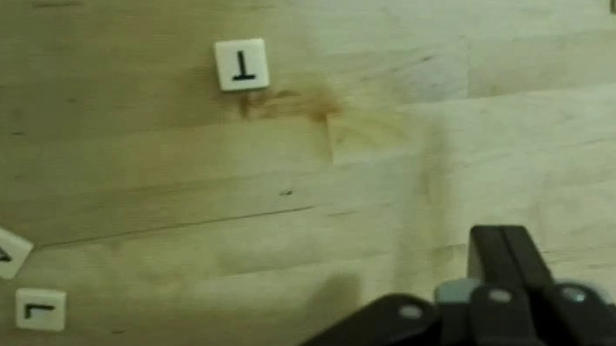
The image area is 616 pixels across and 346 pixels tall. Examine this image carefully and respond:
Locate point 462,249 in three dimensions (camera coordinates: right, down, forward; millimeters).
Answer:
(73, 36, 292)

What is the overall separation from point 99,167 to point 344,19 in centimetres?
11.5

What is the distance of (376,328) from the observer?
11.2 centimetres

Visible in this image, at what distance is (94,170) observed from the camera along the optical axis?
0.880 ft

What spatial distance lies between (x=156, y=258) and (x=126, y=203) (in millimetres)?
28

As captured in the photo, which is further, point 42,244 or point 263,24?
point 42,244

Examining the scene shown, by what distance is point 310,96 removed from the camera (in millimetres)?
262

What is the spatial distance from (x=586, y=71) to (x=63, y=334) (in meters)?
0.26

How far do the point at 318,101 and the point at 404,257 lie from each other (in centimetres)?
8.4

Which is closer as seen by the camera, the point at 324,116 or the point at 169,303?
the point at 324,116

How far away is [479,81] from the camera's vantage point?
10.37 inches

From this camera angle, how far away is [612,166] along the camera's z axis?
0.28 meters

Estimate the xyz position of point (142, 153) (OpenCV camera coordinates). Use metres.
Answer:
(-0.066, -0.008, 0.267)

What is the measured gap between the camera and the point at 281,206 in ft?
0.92

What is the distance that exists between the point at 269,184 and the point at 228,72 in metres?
0.05

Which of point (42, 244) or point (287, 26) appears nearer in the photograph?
point (287, 26)

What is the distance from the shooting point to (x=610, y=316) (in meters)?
0.11

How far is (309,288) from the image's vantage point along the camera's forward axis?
294 mm

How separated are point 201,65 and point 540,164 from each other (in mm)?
152

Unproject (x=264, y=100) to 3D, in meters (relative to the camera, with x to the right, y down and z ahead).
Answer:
(-0.017, -0.029, 0.262)

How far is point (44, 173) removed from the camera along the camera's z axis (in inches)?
10.55
